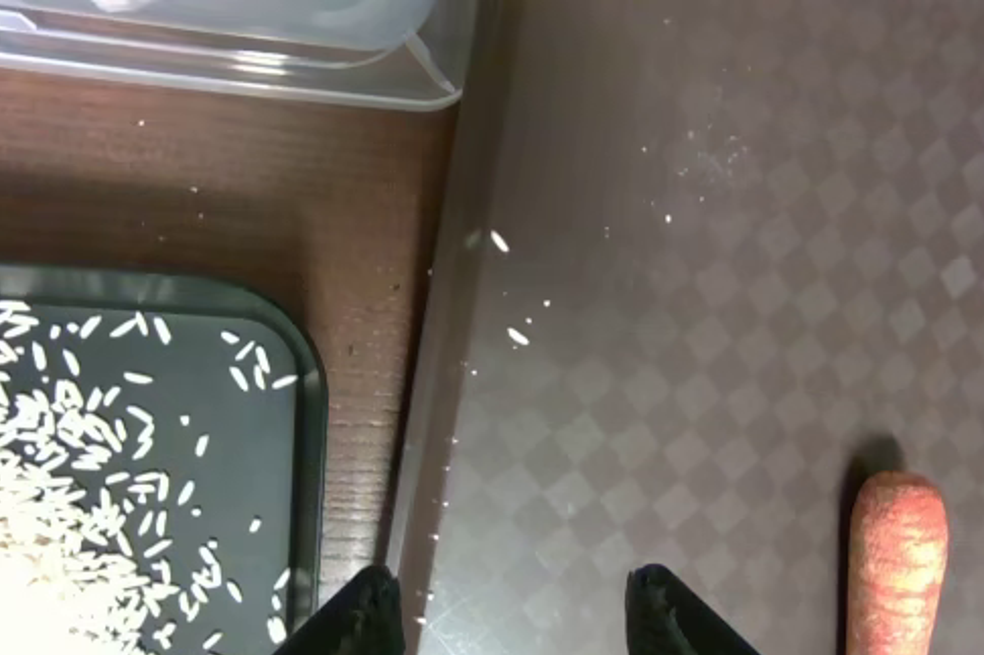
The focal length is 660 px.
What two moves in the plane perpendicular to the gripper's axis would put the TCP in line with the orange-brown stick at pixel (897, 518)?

0.123 meters to the right / 0.061 meters down

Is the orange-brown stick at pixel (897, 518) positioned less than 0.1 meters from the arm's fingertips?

no

